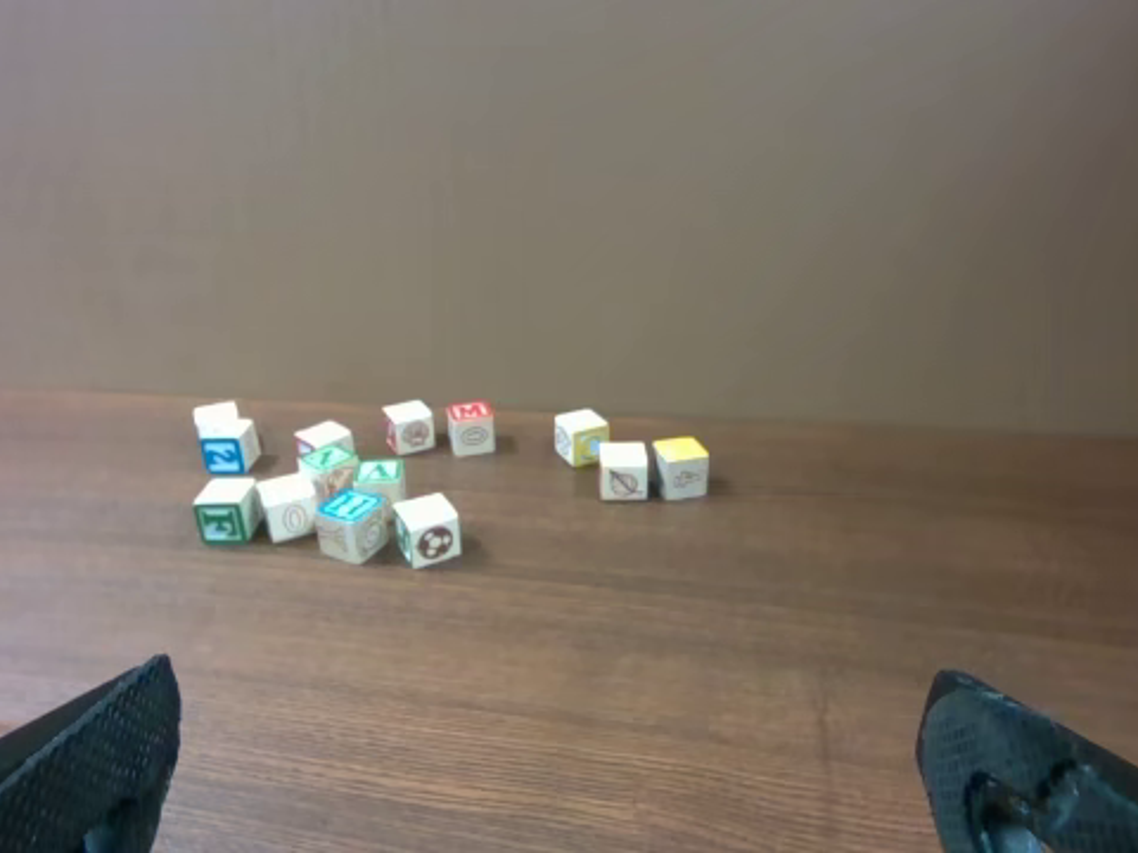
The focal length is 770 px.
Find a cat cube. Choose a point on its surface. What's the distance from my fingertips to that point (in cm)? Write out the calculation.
Where the fingertips would meet: at (547, 707), depth: about 9.5 cm
Cat cube: at (354, 512), depth: about 44.7 cm
Ahead = object depth - fingertip depth = 44.7 - 9.5 = 35.2 cm
Right of the fingertips: about -11.3 cm
Down from the fingertips: about 1.6 cm
Total distance = sqrt(ahead^2 + right^2 + down^2) = sqrt(35.2^2 + (-11.3)^2 + 1.6^2) = 37.0 cm
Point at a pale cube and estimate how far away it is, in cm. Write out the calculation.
Pixel: (285, 494)
Opposite edges: (282, 476), (297, 536)
Size in pixels = sqrt((297 - 282)^2 + (536 - 476)^2) = 62 px
True size: about 3.8 cm
Depth = focal length * true size / size in pixels = 770 * 3.8 / 62 = 47.2 cm
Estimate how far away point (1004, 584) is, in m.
0.420
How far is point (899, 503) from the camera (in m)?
0.501
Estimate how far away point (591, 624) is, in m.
0.398
